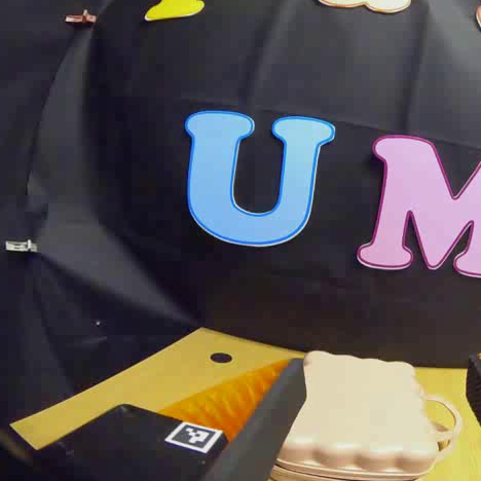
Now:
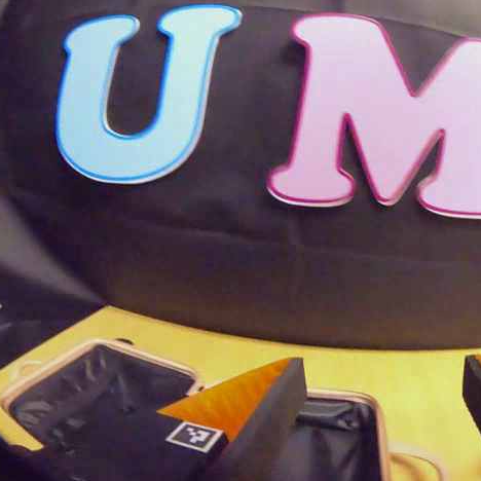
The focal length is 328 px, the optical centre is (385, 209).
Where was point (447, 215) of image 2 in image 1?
[473, 276]
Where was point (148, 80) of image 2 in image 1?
[265, 172]
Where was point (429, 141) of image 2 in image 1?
[463, 228]
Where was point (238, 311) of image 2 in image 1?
[321, 336]
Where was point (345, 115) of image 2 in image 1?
[409, 212]
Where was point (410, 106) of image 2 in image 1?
[451, 205]
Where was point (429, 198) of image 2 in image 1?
[461, 265]
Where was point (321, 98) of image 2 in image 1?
[393, 199]
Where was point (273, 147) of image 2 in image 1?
[359, 228]
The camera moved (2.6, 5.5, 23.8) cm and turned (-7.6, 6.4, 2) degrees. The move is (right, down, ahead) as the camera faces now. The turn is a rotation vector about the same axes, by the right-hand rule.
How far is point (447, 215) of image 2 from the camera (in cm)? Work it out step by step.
Match in image 1: (473, 276)
Lens distortion: too large to triangulate
Estimated depth ≈ 47.2 cm
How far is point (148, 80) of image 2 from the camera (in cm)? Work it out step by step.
Match in image 1: (265, 172)
Lens distortion: too large to triangulate
Estimated depth ≈ 35.0 cm
